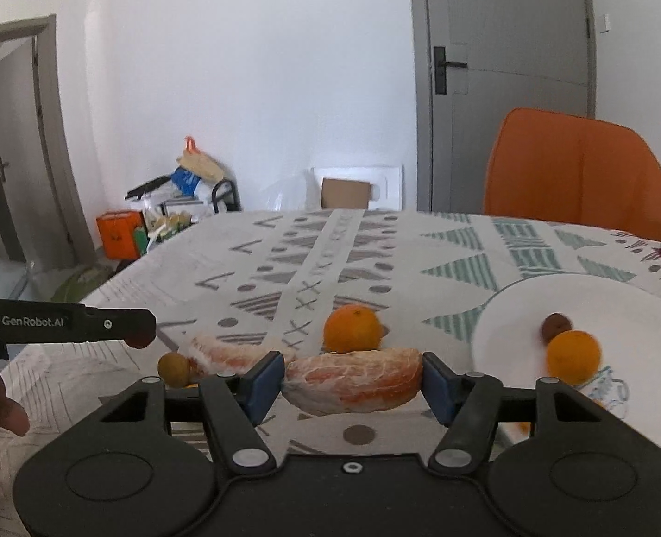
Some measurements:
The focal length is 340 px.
The camera is separated from the surface at (602, 260) by 0.3 m.
Of the surface at (466, 78) and the surface at (262, 125), the one in front from the camera's view is the surface at (466, 78).
Of the surface at (345, 403) and the surface at (455, 207), the camera is farther from the surface at (455, 207).
